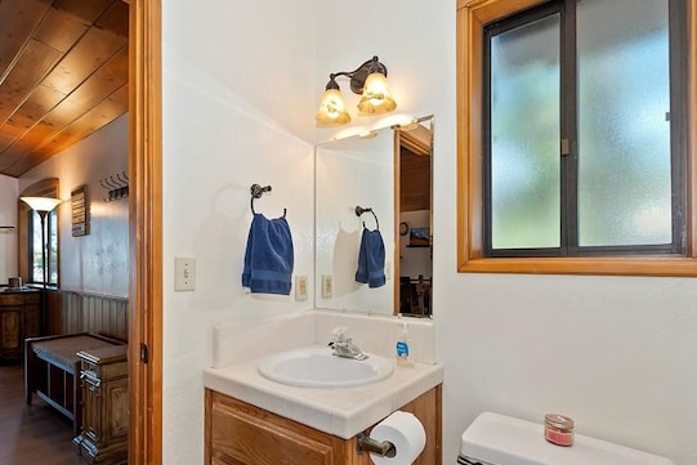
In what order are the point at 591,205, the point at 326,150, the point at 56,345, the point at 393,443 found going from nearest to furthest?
the point at 393,443 → the point at 591,205 → the point at 326,150 → the point at 56,345

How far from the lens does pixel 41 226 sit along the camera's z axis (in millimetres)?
4477

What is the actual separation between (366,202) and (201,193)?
2.21 feet

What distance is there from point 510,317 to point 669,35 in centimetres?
95

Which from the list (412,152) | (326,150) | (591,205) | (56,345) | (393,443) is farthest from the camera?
(56,345)

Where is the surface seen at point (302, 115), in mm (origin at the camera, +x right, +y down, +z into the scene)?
(-206, -531, 1790)

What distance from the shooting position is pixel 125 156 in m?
2.99

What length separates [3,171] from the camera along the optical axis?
494 cm

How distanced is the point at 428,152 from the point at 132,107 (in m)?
1.01

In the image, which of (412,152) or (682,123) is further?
(412,152)

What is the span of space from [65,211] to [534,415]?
443cm

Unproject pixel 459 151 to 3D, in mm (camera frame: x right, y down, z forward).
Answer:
(393, -285, 1349)

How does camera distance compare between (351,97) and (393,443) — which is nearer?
(393,443)

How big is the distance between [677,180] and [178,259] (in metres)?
1.52

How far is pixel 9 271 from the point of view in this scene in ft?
16.5

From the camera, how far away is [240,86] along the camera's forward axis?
1.53 meters

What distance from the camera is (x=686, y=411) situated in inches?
36.6

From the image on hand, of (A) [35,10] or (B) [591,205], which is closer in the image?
(B) [591,205]

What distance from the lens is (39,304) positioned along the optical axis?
4459 millimetres

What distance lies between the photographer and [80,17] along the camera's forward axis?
5.63ft

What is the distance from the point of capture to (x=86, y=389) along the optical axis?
2.24m

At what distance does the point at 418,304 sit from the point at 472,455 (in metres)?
0.56

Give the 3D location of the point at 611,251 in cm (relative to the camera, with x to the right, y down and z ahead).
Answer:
(80, 6, 113)
